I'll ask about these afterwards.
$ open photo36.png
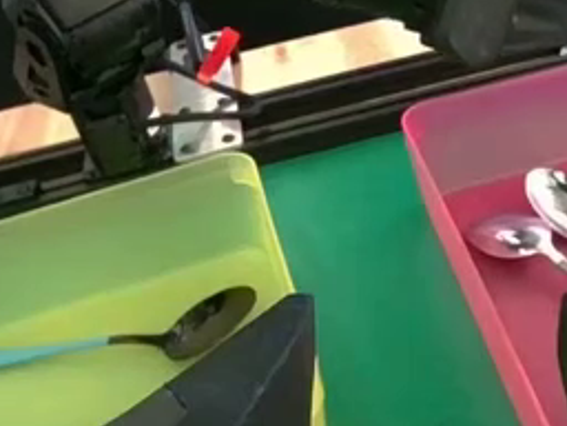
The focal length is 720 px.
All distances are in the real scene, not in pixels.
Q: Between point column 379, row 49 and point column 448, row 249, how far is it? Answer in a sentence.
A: A string stretched from point column 448, row 249 to point column 379, row 49 would measure 26.9 centimetres.
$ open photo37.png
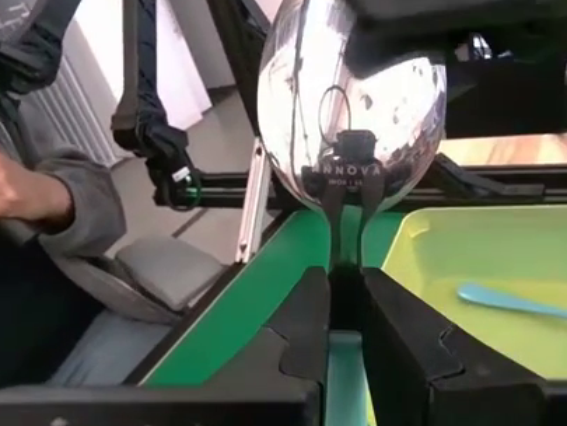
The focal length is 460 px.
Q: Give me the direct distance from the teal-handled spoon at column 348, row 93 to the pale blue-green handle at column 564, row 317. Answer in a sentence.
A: The estimated distance from the pale blue-green handle at column 564, row 317 to the teal-handled spoon at column 348, row 93 is 31.0 centimetres.
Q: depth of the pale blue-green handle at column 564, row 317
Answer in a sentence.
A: By my estimate, the pale blue-green handle at column 564, row 317 is 31.4 centimetres from the camera.
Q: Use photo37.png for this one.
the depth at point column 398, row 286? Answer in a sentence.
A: The scene depth at point column 398, row 286 is 9.3 centimetres.
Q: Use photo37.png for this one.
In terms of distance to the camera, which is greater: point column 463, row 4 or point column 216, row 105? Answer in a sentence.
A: Comparing how far point column 463, row 4 and point column 216, row 105 are from the camera, the farther is point column 216, row 105.
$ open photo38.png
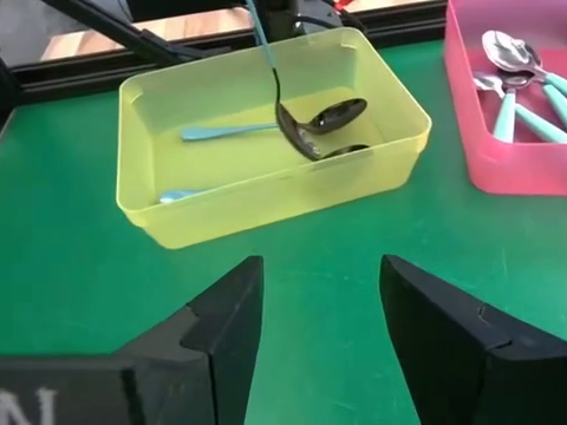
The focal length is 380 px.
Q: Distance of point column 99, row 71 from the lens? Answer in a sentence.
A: The camera sees point column 99, row 71 at a depth of 50.6 centimetres.
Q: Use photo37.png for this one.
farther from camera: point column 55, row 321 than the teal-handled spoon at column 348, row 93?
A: yes
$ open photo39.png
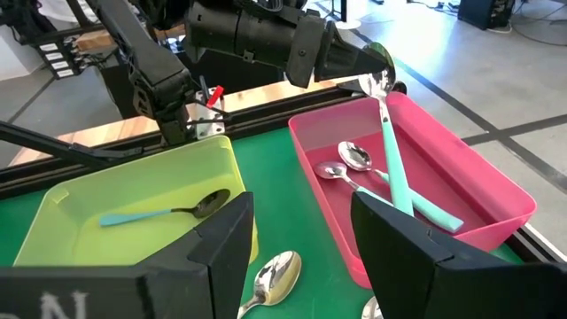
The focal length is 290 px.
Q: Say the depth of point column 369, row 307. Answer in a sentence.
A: Looking through the camera, point column 369, row 307 is about 27.1 centimetres away.
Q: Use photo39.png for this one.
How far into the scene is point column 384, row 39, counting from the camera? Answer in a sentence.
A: The distance from the camera to point column 384, row 39 is 296.7 centimetres.
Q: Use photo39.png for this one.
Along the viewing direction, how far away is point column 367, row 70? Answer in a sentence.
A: The depth of point column 367, row 70 is 30.5 centimetres.
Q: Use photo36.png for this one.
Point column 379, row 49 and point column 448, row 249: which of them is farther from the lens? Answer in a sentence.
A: Between point column 379, row 49 and point column 448, row 249, the object deeper in the scene is point column 379, row 49.
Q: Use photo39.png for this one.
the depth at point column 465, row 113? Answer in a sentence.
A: The picture puts point column 465, row 113 at a depth of 183.0 centimetres.
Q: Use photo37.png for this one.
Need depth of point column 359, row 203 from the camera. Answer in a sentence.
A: Point column 359, row 203 lies at roughly 9.3 centimetres from the camera.
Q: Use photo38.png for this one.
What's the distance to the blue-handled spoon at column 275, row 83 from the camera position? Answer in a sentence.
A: The blue-handled spoon at column 275, row 83 appears at a camera distance of 41.6 centimetres.
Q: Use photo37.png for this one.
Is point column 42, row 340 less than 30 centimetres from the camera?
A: no
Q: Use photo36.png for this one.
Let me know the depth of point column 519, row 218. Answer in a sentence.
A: Looking through the camera, point column 519, row 218 is about 41.6 centimetres away.
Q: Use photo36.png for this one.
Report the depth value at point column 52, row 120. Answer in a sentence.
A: Looking through the camera, point column 52, row 120 is about 65.2 centimetres away.
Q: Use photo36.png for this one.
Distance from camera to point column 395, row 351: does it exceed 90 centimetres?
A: no
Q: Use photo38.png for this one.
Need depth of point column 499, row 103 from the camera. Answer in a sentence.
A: The distance between the lens and point column 499, row 103 is 39.0 centimetres.
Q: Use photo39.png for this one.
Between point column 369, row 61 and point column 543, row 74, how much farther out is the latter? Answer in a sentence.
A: The distance from the camera to point column 543, row 74 exceeds that to point column 369, row 61 by 173.2 centimetres.
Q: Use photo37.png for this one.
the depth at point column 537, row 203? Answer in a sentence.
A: Point column 537, row 203 has a depth from the camera of 41.9 centimetres.
